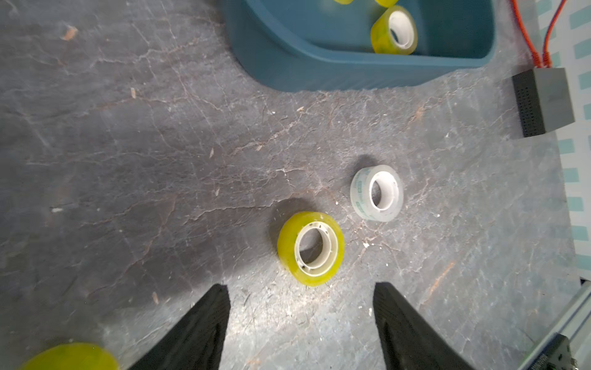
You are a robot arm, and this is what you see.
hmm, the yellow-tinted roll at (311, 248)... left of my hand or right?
right
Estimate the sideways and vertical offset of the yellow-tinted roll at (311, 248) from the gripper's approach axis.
right: 1 cm and down: 3 cm
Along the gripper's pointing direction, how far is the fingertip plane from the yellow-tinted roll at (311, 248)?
about 6 cm
